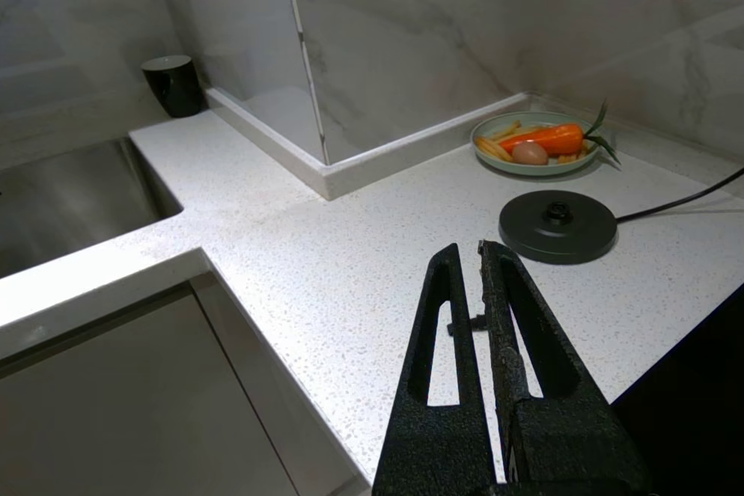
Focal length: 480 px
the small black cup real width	8.7 cm
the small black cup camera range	89.8 cm
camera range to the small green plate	80.3 cm
